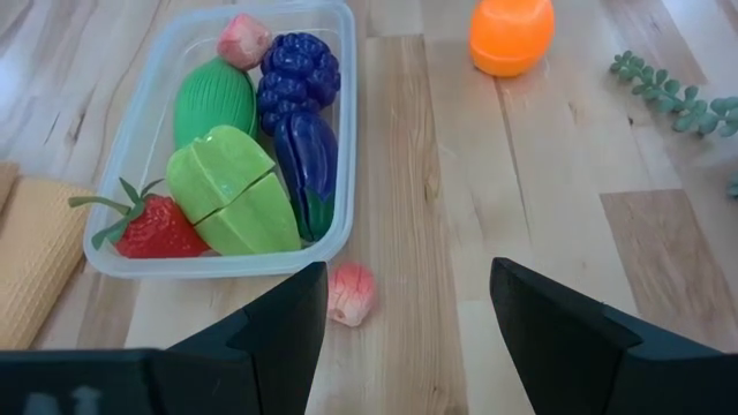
Input: Would shoving the orange at pixel (513, 23) rightward bring it closer to the middle of the picture?
A: no B: yes
Output: A
Input: Filling the blank in 'the orange at pixel (513, 23) is to the ___ of the eggplant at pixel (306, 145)', which word makes it false, left or right?
A: left B: right
Output: A
Input: If someone at the camera is told to take the rightmost of the two, which do they pick, the small pink fruit at pixel (352, 278) or the tupperware?
A: the small pink fruit B: the tupperware
Output: A
Input: To get the tupperware farther from the gripper, should someone slide it right or left in the camera image?
A: left B: right
Output: A
Input: If the image were spun half a turn in its own plane, would the small pink fruit at pixel (352, 278) lie to the left or right of the strawberry at pixel (155, 234)?
A: right B: left
Output: B
Input: Sweeping your eyes left to right across the picture, which one do you see second, the eggplant or the strawberry at pixel (155, 234)?
A: the eggplant B: the strawberry
Output: A
